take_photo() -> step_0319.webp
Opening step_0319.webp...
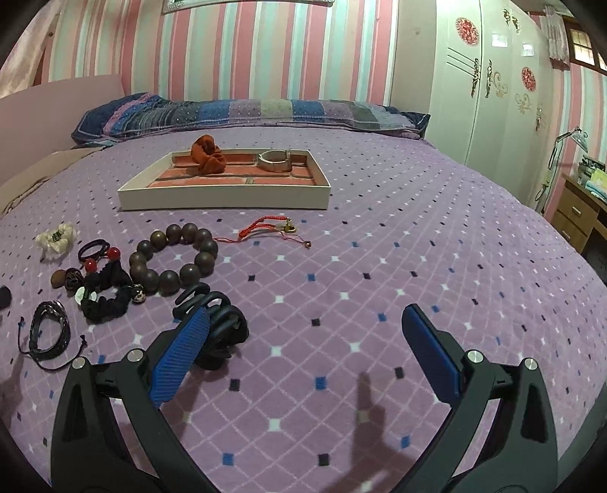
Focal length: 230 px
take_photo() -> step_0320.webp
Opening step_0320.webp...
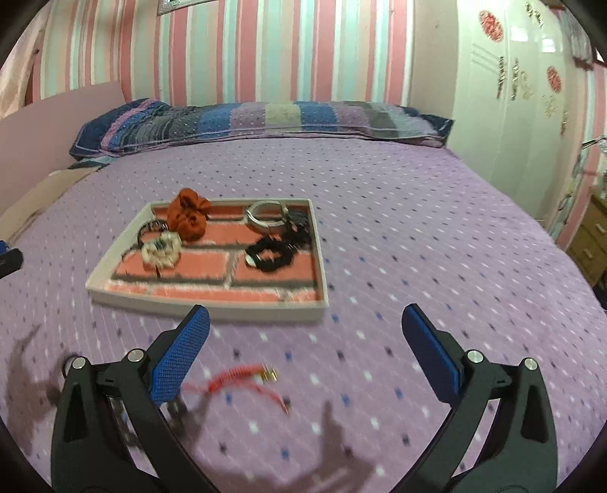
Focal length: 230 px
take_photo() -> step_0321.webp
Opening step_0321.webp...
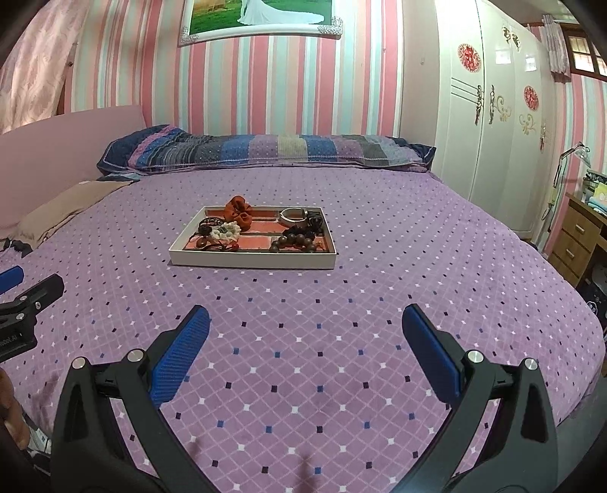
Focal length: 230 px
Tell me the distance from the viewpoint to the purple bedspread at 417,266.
0.447 meters
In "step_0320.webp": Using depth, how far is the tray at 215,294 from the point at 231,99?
1.595 meters
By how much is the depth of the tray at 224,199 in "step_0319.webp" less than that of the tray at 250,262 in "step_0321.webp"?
0.122 meters
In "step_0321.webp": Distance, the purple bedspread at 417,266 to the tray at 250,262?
0.336 meters
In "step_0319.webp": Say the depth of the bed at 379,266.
0.226 meters
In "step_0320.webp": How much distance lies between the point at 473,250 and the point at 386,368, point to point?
0.304 meters
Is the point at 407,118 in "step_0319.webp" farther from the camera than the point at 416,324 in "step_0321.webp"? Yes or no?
Yes
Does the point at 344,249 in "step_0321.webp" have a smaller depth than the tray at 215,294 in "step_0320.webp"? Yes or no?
No
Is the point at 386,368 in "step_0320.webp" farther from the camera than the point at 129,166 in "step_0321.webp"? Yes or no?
No
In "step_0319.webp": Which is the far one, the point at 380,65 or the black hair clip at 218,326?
The point at 380,65
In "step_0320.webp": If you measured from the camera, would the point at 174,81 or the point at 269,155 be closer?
The point at 269,155
